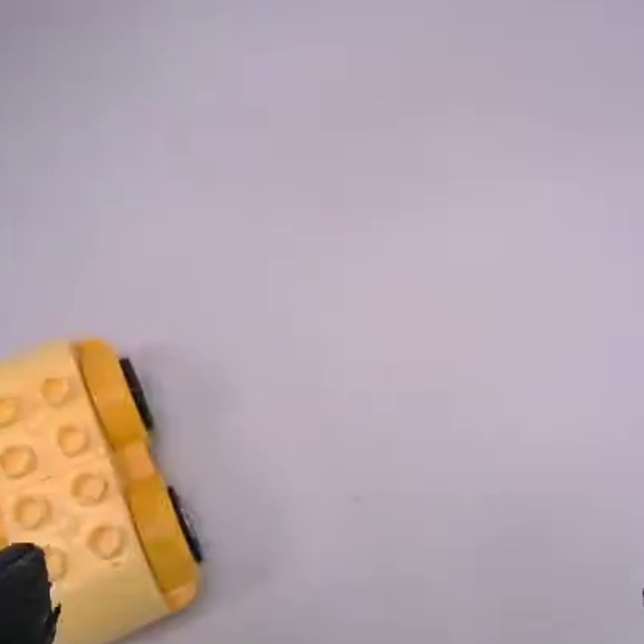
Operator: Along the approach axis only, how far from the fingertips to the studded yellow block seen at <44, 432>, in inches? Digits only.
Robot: 3.3
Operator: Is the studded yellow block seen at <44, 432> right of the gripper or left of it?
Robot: left
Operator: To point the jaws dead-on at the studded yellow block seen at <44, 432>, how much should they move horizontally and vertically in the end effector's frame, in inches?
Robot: left: 3.6, then down: 1.2
